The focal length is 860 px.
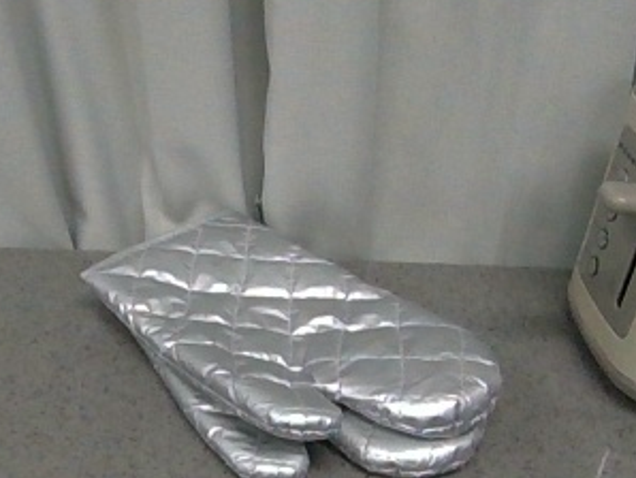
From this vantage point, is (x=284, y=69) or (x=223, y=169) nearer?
(x=284, y=69)

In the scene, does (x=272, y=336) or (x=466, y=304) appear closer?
(x=272, y=336)

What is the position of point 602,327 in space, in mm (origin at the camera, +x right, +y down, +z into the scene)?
(184, 59, 583)

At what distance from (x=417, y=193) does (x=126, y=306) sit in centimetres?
25.3

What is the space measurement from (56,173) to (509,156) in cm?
34.5

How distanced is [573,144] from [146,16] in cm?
32.2

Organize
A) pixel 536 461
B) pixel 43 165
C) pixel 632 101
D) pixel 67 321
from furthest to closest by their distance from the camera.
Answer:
pixel 43 165 → pixel 67 321 → pixel 632 101 → pixel 536 461

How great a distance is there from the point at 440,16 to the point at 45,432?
1.262 ft

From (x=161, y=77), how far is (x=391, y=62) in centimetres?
16.5

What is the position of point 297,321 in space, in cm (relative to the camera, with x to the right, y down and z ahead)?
(-1.4, 5.5, 56.8)

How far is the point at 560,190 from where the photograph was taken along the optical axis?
26.73 inches

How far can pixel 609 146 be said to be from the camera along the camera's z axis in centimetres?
66.0

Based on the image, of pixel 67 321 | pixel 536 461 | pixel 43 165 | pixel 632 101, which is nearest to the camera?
pixel 536 461

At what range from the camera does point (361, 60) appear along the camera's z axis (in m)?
0.605

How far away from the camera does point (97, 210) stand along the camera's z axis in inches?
26.28

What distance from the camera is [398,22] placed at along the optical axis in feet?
2.012

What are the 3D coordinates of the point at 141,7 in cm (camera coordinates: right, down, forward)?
(-11.9, -15.6, 57.3)

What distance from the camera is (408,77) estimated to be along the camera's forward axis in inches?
24.99

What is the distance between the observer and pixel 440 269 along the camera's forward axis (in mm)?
708

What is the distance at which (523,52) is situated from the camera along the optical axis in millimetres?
624

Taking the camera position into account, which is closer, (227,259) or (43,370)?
(43,370)

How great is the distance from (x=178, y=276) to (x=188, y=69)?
14.6 centimetres

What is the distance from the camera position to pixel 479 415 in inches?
19.44
